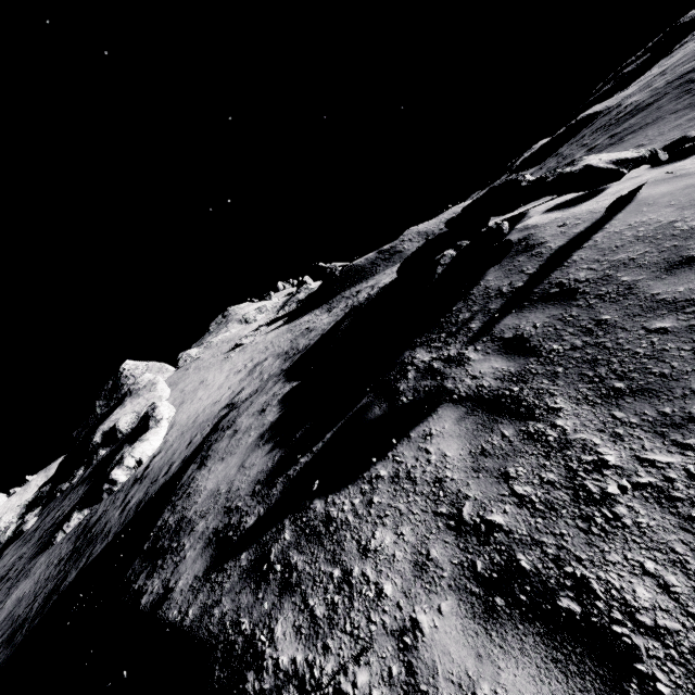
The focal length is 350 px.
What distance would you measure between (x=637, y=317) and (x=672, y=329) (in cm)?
40

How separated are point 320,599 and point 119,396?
54.2m

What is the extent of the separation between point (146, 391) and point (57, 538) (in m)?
20.4

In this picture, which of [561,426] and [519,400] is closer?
[561,426]

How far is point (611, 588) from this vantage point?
2170 millimetres

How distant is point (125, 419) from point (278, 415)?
3145 centimetres

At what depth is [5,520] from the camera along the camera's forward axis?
32094 millimetres

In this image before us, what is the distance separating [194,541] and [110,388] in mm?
54563

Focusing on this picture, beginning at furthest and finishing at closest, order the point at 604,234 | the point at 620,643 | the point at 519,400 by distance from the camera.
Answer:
the point at 604,234 > the point at 519,400 > the point at 620,643

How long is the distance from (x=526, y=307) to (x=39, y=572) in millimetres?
24148

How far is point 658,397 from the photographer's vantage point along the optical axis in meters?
3.07

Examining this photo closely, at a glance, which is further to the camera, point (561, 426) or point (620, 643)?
point (561, 426)

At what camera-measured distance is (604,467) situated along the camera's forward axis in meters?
2.82

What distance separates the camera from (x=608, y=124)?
1742cm

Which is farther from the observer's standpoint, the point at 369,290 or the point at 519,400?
the point at 369,290

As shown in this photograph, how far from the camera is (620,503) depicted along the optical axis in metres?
2.55

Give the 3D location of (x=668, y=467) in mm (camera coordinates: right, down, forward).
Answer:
(2401, 898, 2600)

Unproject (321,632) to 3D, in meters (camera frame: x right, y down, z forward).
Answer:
(-0.20, 2.28, 2.78)

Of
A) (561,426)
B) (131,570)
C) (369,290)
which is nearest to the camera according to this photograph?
(561,426)

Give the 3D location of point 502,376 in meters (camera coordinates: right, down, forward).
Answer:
(1.96, 0.36, 4.41)

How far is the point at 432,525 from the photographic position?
123 inches

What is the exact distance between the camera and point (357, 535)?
3396 mm

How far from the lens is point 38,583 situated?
15.8m
